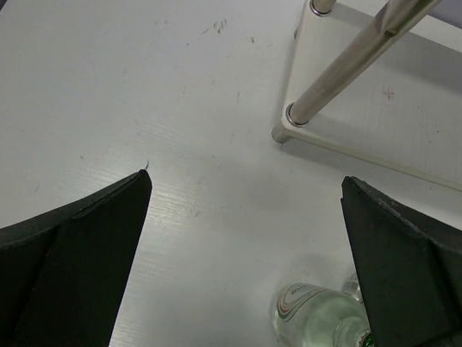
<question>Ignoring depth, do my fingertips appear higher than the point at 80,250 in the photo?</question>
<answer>yes</answer>
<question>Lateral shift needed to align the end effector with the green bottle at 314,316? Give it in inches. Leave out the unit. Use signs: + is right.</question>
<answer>2</answer>
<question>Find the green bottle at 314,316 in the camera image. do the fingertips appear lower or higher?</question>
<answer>higher</answer>
